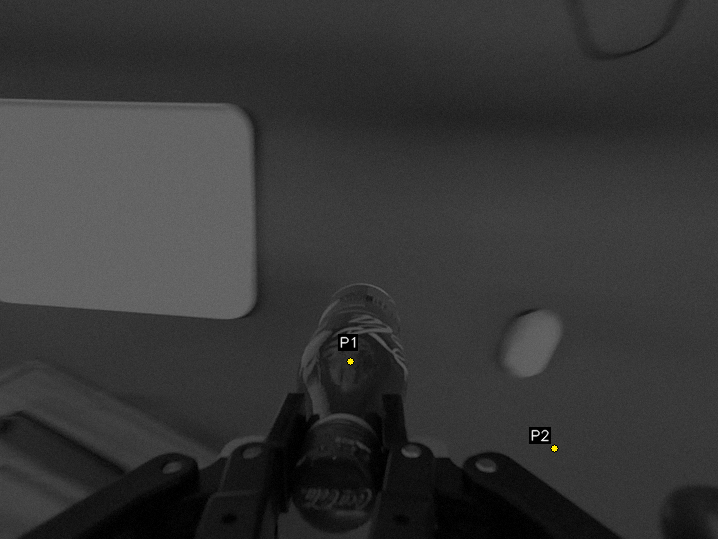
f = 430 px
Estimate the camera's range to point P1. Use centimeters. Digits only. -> 16.4
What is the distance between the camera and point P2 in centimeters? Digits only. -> 55.9
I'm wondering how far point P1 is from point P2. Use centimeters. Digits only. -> 50.9
